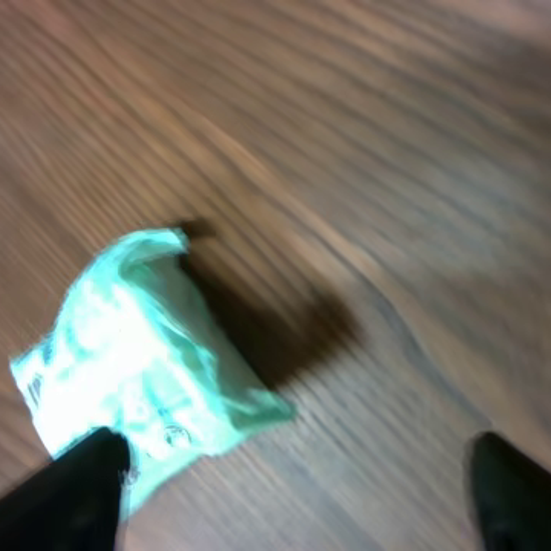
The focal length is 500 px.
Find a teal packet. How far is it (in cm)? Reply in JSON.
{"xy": [135, 369], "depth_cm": 13.6}
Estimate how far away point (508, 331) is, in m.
0.13
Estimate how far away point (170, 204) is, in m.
0.17
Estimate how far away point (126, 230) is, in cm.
18.1
